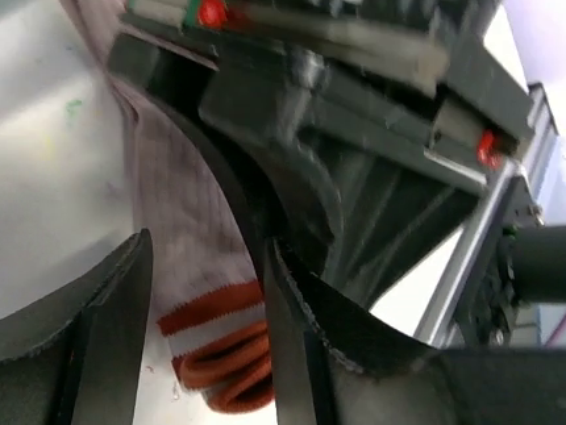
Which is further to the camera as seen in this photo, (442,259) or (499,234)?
(499,234)

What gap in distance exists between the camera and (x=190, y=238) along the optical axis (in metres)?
0.19

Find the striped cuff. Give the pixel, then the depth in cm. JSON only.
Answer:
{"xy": [219, 346], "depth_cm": 16.5}

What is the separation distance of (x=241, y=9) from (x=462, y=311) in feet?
1.07

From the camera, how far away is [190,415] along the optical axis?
0.631ft

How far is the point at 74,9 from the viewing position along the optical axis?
0.17m

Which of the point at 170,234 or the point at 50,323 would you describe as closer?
the point at 50,323

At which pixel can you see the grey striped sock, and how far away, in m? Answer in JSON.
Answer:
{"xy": [183, 195], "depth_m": 0.192}

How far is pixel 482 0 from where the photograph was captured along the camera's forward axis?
11.0 cm

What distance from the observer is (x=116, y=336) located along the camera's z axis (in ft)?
0.33

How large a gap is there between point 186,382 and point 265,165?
0.287 ft

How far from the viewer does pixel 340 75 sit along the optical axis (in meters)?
0.09

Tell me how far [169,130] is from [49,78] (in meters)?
0.05

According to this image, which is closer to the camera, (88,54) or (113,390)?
(113,390)

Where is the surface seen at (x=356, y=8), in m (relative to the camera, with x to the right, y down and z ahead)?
(0.012, -0.034, 0.085)

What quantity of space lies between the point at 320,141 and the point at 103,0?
0.391 feet

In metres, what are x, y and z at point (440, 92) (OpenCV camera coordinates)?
(0.034, -0.026, 0.116)

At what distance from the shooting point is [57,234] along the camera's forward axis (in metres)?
0.16

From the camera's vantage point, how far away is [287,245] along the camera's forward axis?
0.458 ft
